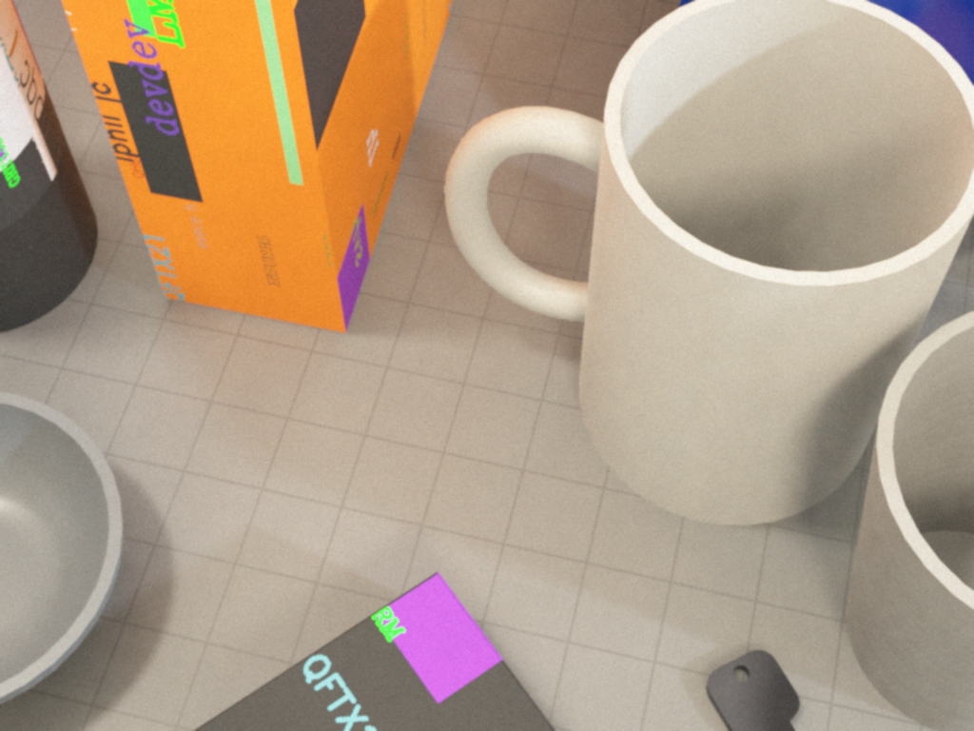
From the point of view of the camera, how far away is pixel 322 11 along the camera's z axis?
319 millimetres

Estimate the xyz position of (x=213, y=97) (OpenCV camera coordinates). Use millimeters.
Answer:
(-60, -59, 328)

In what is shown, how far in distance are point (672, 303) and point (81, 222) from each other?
18.0 cm

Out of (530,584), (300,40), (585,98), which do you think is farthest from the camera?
(585,98)

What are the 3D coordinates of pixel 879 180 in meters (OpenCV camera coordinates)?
(0.091, -0.043, 0.349)

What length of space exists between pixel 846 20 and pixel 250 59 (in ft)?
0.417

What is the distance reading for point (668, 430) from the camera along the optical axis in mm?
344

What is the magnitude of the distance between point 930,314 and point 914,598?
0.134 metres

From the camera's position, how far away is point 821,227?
0.378m

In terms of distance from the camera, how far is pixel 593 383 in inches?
14.43

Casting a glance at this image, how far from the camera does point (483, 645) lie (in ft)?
1.083

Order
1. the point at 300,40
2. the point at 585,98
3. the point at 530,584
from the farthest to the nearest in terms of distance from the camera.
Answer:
the point at 585,98
the point at 530,584
the point at 300,40

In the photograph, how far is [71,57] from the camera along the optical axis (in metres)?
0.454

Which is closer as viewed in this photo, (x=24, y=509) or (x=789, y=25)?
(x=789, y=25)

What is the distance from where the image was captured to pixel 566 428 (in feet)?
1.274

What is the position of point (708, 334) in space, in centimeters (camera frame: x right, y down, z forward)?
(4.5, -0.6, 30.4)

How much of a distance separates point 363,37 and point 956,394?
160 mm

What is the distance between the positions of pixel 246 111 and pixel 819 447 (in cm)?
15.0

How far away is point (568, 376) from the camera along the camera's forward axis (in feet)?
1.300

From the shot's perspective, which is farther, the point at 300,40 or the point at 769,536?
the point at 769,536

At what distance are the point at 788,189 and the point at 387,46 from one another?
10.9 centimetres

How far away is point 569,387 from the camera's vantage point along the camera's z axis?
1.294 ft

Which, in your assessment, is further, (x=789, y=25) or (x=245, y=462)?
(x=245, y=462)
